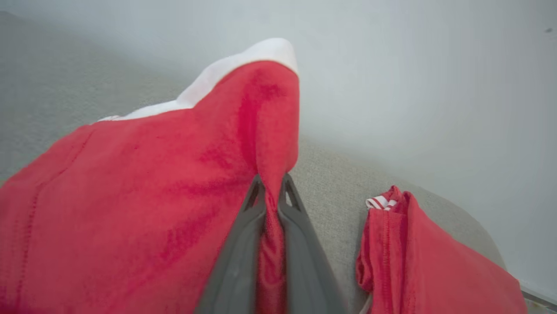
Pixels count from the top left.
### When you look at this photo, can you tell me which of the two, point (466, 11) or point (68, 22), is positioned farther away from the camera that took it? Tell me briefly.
point (68, 22)

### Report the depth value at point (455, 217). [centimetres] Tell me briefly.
It's roughly 28.7 centimeters from the lens.

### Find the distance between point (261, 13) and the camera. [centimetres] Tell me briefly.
It's roughly 31.2 centimeters from the lens.

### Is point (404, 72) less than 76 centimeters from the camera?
yep

